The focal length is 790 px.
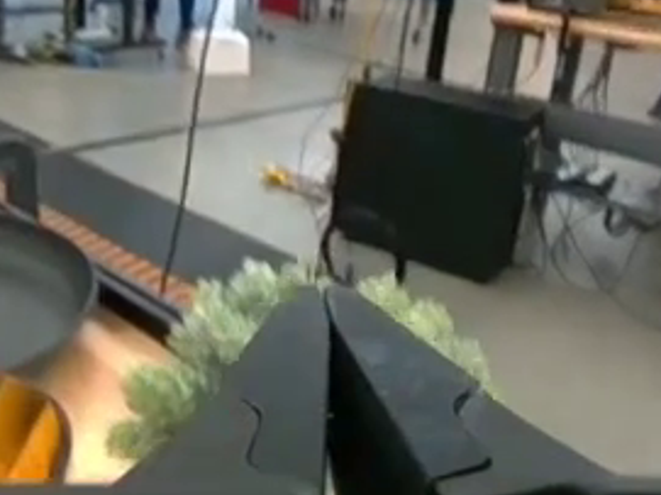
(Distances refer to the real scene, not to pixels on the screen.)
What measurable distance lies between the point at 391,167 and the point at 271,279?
7.327 feet

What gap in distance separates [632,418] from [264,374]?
2.133 metres

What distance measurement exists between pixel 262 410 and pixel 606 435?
204.2 centimetres

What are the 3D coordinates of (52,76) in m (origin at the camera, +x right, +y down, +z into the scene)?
(-1.573, -0.962, 4.259)

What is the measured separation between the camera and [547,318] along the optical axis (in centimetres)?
244.1

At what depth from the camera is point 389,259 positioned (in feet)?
8.245

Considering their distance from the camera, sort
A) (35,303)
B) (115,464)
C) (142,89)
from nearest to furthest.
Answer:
(115,464) → (35,303) → (142,89)

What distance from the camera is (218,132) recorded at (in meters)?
3.730

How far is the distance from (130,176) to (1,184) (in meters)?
2.421

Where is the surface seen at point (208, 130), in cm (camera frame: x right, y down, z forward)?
(-59.0, -56.3, 371.4)

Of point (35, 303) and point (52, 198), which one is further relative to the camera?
point (52, 198)

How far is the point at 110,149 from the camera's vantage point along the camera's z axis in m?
3.285

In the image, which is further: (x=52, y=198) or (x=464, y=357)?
(x=52, y=198)

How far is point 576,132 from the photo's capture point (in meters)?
2.604

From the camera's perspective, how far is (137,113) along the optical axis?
380.3 cm

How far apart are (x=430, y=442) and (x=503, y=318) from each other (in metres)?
2.394

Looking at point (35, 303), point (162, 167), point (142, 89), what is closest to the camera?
point (35, 303)

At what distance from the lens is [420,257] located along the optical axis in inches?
102.31

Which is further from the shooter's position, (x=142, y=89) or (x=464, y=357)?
(x=142, y=89)

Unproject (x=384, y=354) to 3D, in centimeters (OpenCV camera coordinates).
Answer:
(0.5, 1.1, 8.5)

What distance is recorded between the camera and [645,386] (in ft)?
7.166

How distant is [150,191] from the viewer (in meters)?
2.950

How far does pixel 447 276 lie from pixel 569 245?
64.5 centimetres
